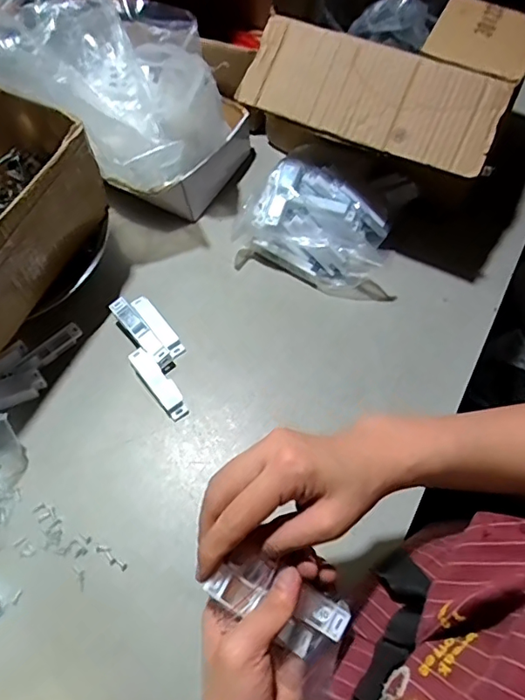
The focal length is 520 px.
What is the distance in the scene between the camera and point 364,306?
64.3cm

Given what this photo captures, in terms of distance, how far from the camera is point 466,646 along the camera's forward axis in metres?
0.279

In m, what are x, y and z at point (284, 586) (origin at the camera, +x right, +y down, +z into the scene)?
(0.014, 0.151, 0.333)

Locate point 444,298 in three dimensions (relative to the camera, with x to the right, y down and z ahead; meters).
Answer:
(0.227, -0.065, 0.647)

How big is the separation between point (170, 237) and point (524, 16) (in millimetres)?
483

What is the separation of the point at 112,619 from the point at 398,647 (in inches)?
10.53

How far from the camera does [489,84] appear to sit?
0.539 m

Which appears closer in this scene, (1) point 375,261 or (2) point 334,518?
(2) point 334,518

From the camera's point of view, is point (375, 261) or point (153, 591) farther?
point (375, 261)

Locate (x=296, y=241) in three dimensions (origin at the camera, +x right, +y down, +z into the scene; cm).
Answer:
(4.1, -13.4, 63.9)

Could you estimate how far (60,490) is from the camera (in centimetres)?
52.7

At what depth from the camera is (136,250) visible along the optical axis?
2.268 feet

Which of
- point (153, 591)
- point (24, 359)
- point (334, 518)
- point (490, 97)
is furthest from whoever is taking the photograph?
point (24, 359)

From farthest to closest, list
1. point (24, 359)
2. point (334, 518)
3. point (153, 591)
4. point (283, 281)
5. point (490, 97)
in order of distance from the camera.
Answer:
1. point (283, 281)
2. point (24, 359)
3. point (490, 97)
4. point (153, 591)
5. point (334, 518)

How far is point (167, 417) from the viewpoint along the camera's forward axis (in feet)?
1.869

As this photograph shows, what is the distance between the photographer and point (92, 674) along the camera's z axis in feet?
1.495

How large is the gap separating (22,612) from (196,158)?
1.764 feet

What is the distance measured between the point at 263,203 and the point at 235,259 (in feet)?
0.258

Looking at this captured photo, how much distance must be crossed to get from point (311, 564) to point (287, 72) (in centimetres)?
51.4

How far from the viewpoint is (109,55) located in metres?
0.650

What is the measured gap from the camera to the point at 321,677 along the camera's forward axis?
14.71 inches

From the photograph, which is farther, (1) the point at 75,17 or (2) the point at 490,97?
(1) the point at 75,17

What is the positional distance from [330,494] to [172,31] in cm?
62.7
